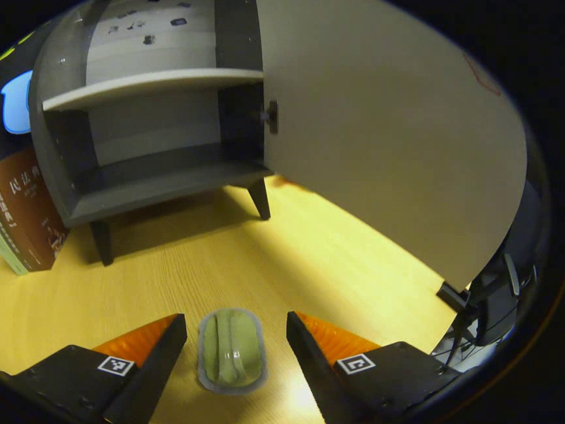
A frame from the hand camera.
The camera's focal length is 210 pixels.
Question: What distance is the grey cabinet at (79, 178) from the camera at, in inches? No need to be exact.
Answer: ~9 in

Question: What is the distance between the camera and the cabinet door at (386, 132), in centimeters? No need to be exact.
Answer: ~18 cm

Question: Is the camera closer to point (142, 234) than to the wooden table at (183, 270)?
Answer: No

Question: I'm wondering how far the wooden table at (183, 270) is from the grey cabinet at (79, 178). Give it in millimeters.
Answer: ~273 mm

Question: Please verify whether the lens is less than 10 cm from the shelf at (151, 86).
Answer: No

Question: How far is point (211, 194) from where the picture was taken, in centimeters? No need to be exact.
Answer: ~51 cm

